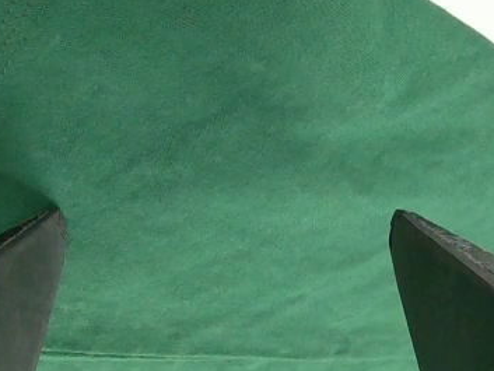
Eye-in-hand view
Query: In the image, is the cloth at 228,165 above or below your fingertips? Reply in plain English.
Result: The cloth at 228,165 appears above the fingertips in the image.
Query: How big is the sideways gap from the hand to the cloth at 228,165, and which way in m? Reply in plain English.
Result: 0.001 m right.
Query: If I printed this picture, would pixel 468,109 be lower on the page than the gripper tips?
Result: No.
